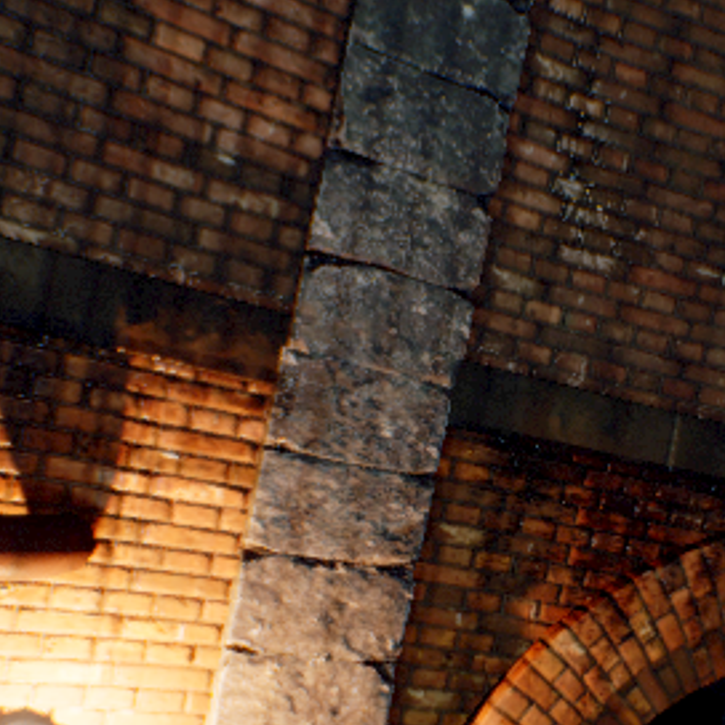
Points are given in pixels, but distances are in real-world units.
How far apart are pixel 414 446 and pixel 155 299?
1059 mm

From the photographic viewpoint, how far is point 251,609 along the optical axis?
329 centimetres

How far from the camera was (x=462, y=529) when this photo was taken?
3649 millimetres

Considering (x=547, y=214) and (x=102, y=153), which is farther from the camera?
(x=547, y=214)

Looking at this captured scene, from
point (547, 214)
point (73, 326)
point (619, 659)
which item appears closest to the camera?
point (73, 326)

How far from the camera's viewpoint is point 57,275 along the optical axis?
3261 millimetres

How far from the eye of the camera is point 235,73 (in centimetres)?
358

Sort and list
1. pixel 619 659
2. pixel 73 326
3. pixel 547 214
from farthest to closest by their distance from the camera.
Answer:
pixel 547 214 → pixel 619 659 → pixel 73 326

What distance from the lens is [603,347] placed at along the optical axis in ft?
12.3

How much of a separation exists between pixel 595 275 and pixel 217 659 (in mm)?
2276

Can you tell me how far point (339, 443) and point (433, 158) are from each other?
3.83 ft

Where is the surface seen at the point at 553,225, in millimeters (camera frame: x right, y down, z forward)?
(851, -586, 3797)

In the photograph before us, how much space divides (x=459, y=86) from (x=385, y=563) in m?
1.89

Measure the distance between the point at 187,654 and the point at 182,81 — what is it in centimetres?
213

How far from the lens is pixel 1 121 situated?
333 cm

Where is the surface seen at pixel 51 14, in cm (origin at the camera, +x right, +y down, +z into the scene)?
(-97, -111, 340)

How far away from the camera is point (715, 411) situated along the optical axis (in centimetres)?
374

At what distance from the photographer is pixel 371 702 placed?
335 centimetres

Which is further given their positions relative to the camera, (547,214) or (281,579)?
(547,214)

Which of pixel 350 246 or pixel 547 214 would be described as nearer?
pixel 350 246

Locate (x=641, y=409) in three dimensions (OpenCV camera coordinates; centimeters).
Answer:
(123, 20, 364)

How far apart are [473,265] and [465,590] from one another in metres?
1.38

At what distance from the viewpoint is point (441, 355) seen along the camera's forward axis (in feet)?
11.5
